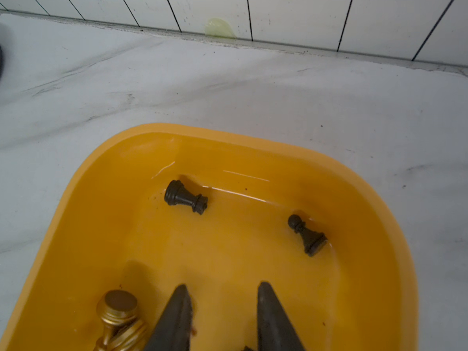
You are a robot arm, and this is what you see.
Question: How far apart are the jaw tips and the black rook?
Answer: That's about 91 millimetres.

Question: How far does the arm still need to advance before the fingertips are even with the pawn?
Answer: Approx. 62 millimetres.

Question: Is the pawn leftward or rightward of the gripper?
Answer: The answer is right.

